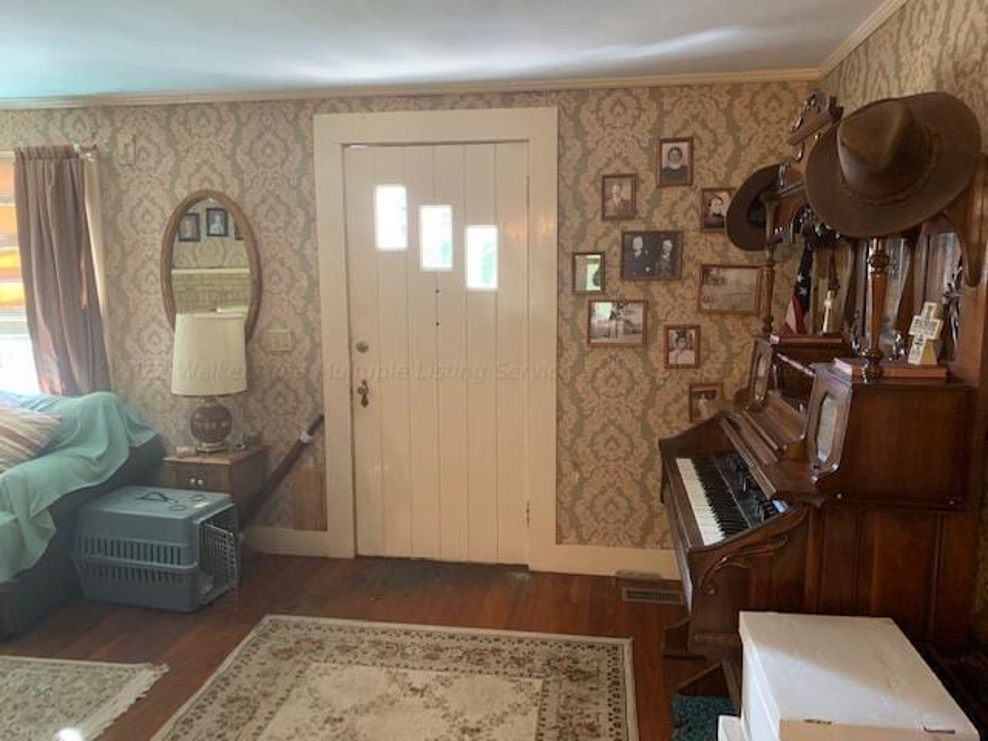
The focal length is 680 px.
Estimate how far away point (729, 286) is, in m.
3.027
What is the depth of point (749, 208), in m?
2.742
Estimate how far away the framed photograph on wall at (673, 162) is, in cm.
300.0
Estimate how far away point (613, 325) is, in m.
3.121
